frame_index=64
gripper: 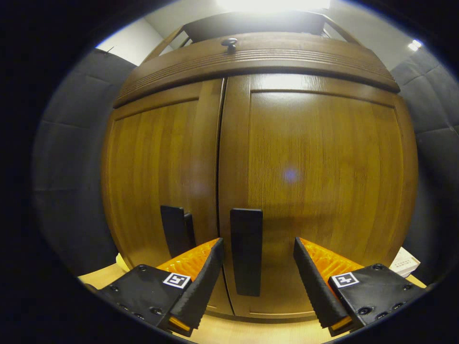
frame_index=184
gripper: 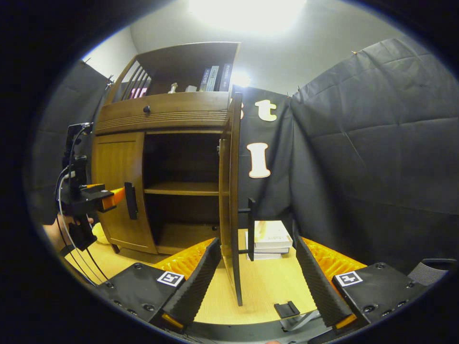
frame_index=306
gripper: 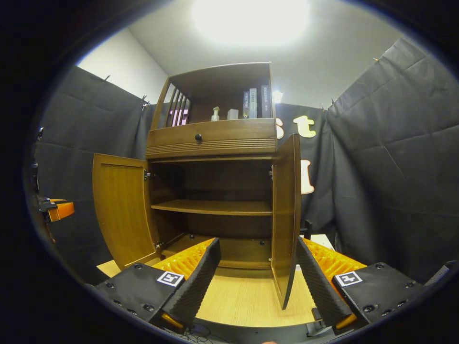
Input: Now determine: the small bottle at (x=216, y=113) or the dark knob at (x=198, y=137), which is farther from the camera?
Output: The small bottle.
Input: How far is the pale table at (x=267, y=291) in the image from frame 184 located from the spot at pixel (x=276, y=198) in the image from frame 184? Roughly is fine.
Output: Around 927 mm.
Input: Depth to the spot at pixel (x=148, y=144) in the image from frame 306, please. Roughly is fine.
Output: Around 636 mm.
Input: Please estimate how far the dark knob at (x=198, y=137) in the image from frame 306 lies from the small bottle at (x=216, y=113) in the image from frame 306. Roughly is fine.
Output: Around 380 mm.
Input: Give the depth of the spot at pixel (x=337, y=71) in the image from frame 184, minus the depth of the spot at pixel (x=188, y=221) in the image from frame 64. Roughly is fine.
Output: 429 mm.
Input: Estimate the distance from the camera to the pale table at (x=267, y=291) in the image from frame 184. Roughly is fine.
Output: Around 377 mm.
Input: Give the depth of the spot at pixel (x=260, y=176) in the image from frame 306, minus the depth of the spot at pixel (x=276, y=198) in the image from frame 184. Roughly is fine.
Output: -367 mm.
